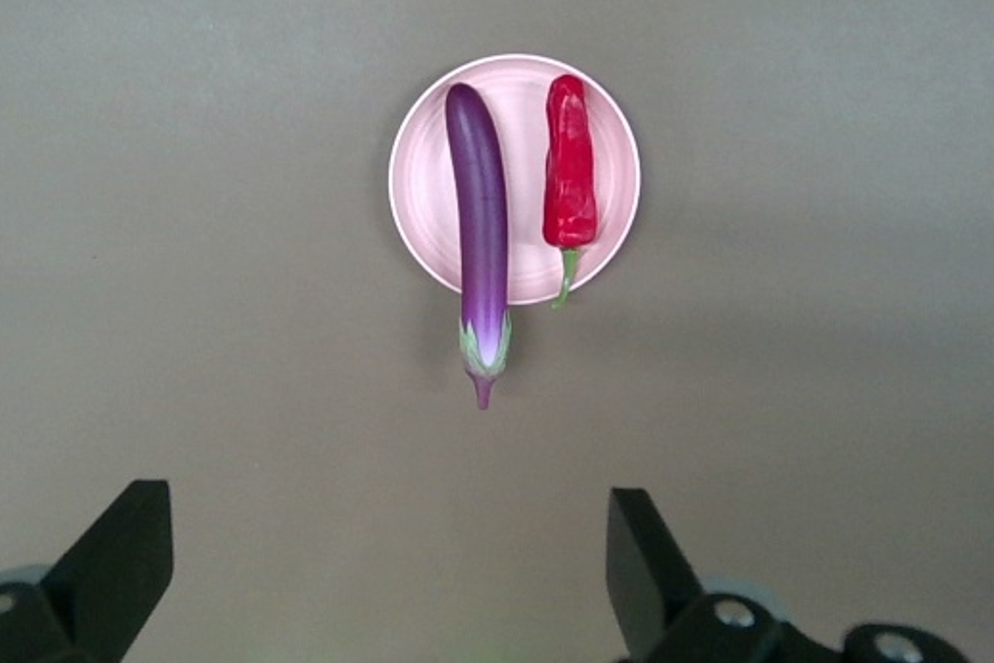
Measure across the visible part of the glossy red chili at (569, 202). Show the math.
True size ≈ 16.8 cm
Opposite edges: (569, 75), (569, 290)
Apparent size = 290 - 75 = 215 px
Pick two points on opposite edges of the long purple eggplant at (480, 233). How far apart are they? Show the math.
True size ≈ 23.3 cm
Opposite edges: (471, 88), (491, 390)
Apparent size = √((491 - 471)² + (390 - 88)²) = 303 px
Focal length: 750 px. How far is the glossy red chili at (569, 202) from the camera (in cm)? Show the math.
Depth = focal length · true size / apparent size = 750 · 16.8 / 215 = 58.6 cm
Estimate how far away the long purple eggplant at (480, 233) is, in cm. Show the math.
Depth = focal length · true size / apparent size = 750 · 23.3 / 303 = 57.7 cm
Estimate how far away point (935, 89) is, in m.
0.583
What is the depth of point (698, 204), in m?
0.609
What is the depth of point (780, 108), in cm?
59.2
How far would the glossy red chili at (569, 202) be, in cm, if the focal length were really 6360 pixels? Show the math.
Depth = focal length · true size / apparent size = 6360 · 16.8 / 215 = 497.0 cm
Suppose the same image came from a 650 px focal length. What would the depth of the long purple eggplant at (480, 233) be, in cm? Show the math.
Depth = focal length · true size / apparent size = 650 · 23.3 / 303 = 50.0 cm
